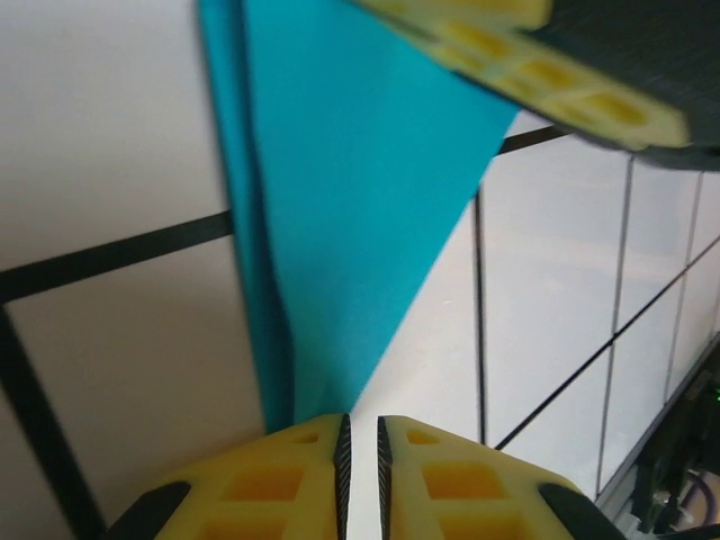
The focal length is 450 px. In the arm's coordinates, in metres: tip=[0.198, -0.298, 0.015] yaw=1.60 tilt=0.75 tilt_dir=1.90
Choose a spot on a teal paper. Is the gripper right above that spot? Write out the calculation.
Teal paper: pixel (378, 143)
Where the gripper would land: (345, 421)
Gap right in the image ≈ 0.007 m
Gap up in the image ≈ 0.059 m
Image right, in the arm's axes = (cos(yaw), sin(yaw)) = (cos(1.60), sin(1.60)) = (-0.029, 1.000)
Image up, in the arm's axes = (-sin(yaw), cos(yaw)) = (-1.000, -0.029)
Move = gap right · image right + gap up · image up = 0.007 · (-0.029, 1.000) + 0.059 · (-1.000, -0.029) = (-0.059, 0.005) m
Goal = tip + move = (0.198, -0.298) + (-0.059, 0.005) = (0.139, -0.293) m
Distance to move = √((-0.059)² + 0.005²) = 0.059 m
Lined up (within 0.02 m)? 0.059 ≥ 0.02, so no
